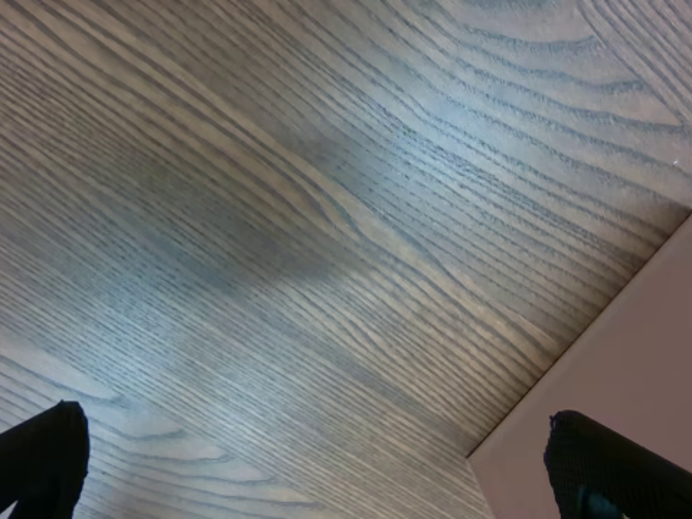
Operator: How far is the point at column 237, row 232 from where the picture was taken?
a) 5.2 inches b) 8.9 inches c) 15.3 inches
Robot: b) 8.9 inches
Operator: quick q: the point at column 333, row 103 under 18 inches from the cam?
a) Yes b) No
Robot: a) Yes
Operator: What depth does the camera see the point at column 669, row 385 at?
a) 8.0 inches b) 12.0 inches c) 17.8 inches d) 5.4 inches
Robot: a) 8.0 inches
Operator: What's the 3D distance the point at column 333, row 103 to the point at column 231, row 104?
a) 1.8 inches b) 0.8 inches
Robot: a) 1.8 inches
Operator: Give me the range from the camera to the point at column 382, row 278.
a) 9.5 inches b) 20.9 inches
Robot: a) 9.5 inches
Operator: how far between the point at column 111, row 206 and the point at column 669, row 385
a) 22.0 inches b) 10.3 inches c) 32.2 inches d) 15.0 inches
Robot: b) 10.3 inches
